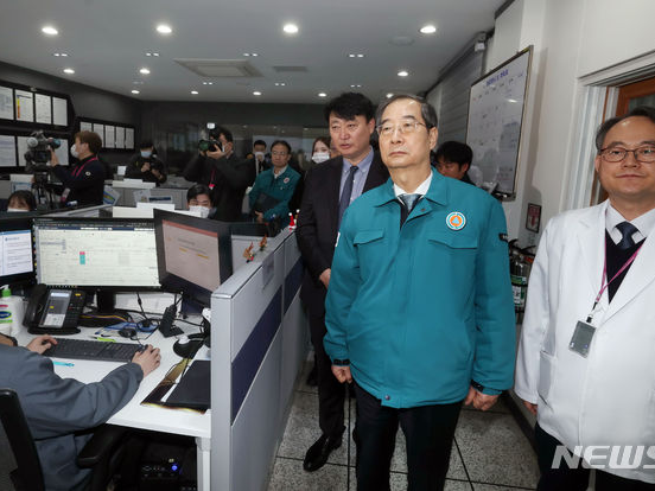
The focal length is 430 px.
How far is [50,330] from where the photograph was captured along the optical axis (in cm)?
173

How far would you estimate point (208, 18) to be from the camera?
13.0 feet

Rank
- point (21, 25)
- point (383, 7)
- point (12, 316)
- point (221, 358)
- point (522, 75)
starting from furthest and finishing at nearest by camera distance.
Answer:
point (21, 25) > point (383, 7) > point (522, 75) > point (12, 316) > point (221, 358)

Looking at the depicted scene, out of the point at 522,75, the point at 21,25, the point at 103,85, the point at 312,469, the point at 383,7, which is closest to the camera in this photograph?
the point at 312,469

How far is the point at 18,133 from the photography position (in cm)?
670

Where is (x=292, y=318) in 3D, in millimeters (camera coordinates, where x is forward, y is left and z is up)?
(2334, 196, -401)

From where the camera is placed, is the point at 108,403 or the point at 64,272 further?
the point at 64,272

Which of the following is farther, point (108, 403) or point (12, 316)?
point (12, 316)

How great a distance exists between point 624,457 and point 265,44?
193 inches

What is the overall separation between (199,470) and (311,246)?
1.07m

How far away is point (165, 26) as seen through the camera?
13.9 feet

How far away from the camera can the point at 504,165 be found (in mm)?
3327

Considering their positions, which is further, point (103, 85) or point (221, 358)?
point (103, 85)

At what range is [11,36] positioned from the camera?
4.79m

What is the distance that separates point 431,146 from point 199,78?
6.76m

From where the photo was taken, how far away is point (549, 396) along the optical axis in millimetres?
1333

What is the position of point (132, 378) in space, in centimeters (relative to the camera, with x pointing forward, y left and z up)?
(132, 62, -42)

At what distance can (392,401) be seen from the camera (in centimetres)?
130

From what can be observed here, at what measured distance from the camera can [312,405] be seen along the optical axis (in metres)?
2.60

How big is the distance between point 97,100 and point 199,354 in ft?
29.7

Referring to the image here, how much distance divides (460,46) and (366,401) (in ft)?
15.2

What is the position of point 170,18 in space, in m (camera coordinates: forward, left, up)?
(3.99, 1.51, 2.18)

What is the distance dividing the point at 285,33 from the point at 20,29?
292cm
